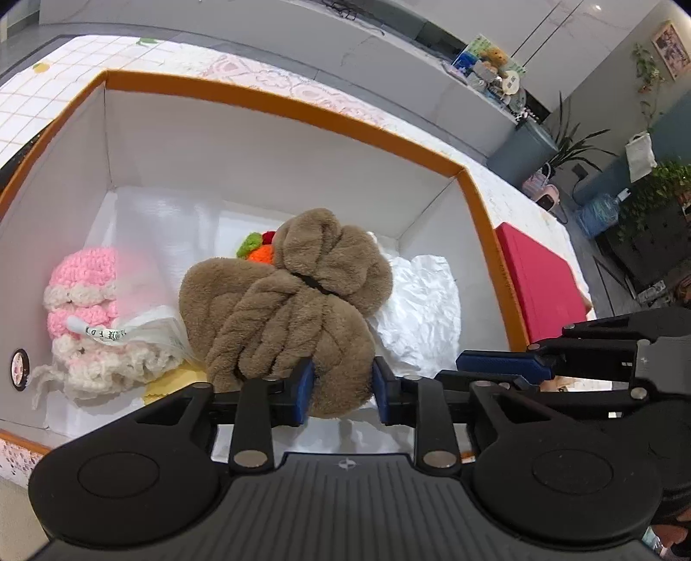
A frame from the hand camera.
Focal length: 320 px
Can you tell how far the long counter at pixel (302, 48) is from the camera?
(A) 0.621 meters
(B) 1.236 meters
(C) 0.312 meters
B
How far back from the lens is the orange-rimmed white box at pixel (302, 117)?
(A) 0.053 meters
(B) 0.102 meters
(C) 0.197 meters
C
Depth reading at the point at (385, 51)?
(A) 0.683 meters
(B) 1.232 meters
B
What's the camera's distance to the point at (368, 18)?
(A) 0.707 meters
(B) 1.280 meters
B
